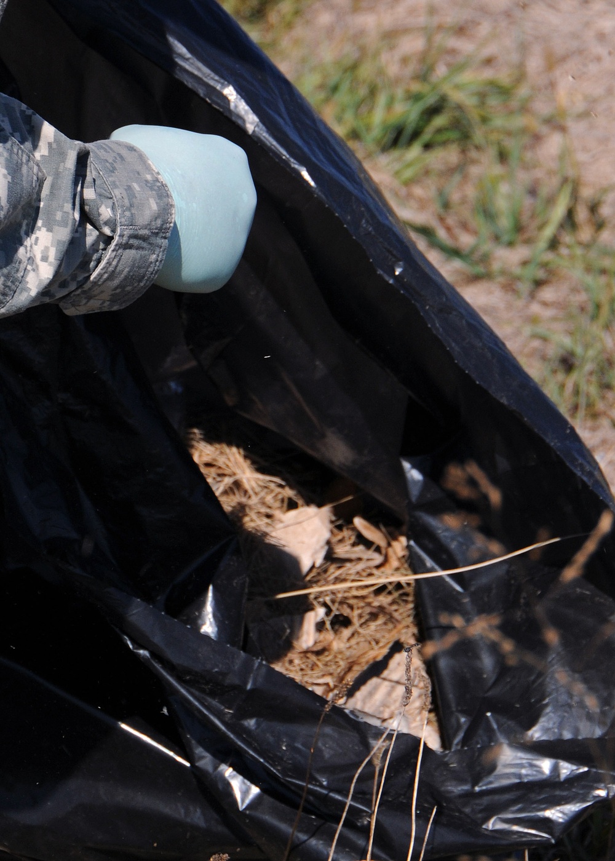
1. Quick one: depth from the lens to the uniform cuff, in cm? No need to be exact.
~69 cm
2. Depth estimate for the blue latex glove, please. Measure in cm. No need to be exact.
~75 cm
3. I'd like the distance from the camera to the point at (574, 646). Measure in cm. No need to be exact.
~91 cm
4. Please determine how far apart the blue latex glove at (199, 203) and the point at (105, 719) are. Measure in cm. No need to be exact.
~39 cm
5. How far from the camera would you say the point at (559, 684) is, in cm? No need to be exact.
~91 cm
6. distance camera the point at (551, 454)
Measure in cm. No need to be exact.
~88 cm
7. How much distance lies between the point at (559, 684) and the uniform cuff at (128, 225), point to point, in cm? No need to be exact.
~49 cm
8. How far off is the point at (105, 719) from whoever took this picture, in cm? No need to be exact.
~87 cm
